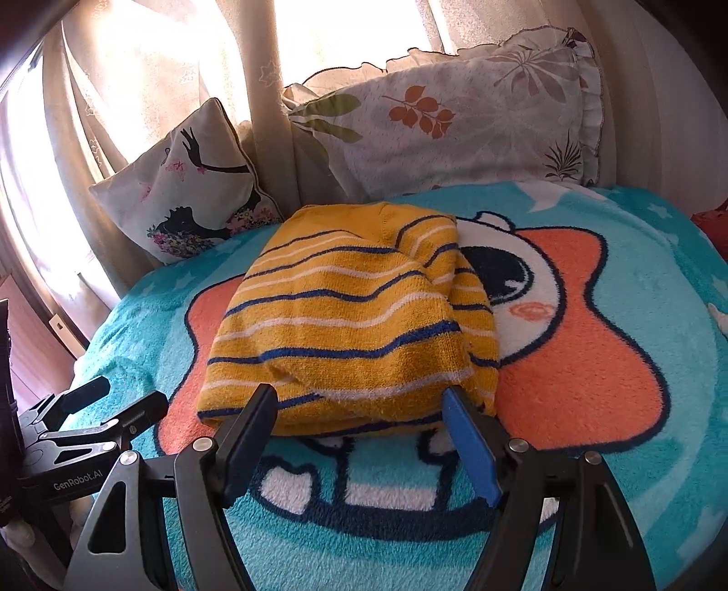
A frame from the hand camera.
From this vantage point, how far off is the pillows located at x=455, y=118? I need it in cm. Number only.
28.3
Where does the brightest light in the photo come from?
The brightest light comes through the curtains at the back and left.
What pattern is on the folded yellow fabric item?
It has dark blue and pale whitish stripes.
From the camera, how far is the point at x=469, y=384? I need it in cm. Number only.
11.5
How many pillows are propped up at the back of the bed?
There are two pillows at the back of the bed.
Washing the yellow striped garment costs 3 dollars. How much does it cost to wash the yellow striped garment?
It costs 3 dollars to wash the yellow striped garment.
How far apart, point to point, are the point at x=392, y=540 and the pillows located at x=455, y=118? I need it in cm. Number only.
42.4
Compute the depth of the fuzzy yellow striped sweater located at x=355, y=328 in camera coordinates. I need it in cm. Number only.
15.3
